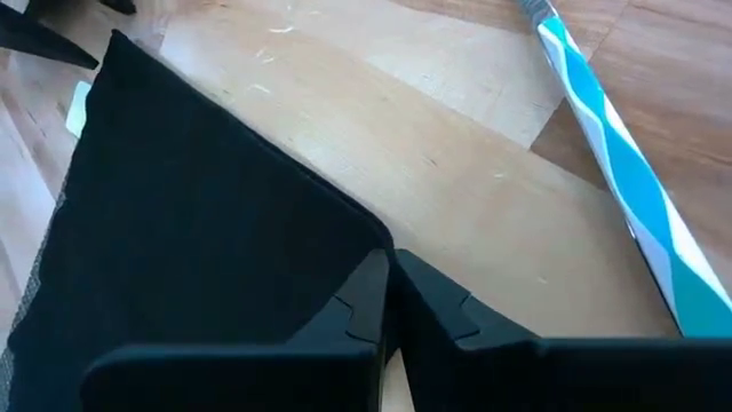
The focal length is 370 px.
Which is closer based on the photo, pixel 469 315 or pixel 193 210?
pixel 469 315

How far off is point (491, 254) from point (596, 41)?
59 mm

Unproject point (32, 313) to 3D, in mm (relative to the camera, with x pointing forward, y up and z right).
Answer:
(264, -76, -237)

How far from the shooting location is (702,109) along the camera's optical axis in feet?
0.261

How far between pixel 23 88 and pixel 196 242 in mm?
292

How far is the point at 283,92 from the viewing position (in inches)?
5.86

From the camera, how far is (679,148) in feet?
0.266

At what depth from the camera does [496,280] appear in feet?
0.329

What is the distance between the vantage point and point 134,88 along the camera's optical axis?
0.688ft

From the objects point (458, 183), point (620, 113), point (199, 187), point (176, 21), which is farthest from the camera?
point (176, 21)

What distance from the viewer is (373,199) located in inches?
4.84

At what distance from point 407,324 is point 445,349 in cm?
2.4

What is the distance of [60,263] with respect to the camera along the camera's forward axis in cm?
24.5

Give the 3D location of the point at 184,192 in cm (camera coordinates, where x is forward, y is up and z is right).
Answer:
(17.6, 0.7, -8.5)

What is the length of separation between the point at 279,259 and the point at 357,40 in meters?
0.084

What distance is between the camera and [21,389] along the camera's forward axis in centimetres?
26.4

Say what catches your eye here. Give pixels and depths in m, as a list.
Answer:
- teal-and-white striped handle [606,150]: 0.081 m

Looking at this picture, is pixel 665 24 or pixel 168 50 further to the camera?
pixel 168 50
